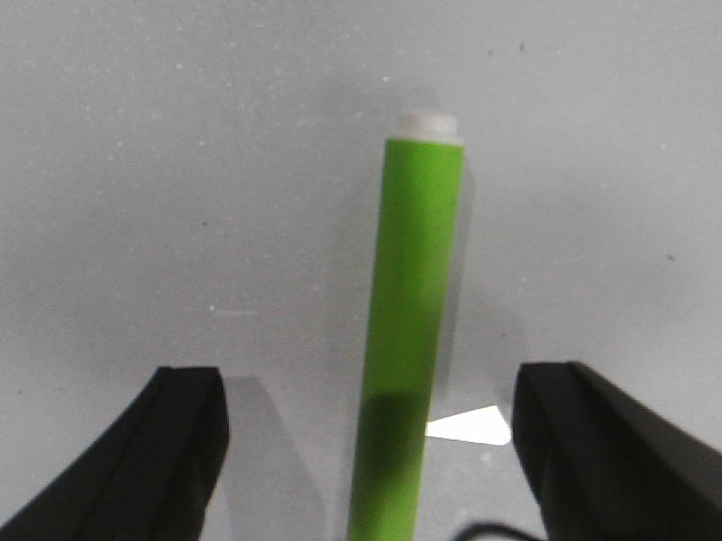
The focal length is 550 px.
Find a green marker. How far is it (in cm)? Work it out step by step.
Location: (424, 151)
Edges: (369, 323), (438, 330)
Size in the image = √((438 - 369)² + (330 - 323)²) = 69 px
Physical size ≈ 1.4 cm
Distance from the camera = focal length × physical size / size in the image = 550 × 1.4 / 69 = 11.2 cm
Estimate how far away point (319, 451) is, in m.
0.132
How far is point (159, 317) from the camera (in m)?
0.127
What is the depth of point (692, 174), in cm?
11.6
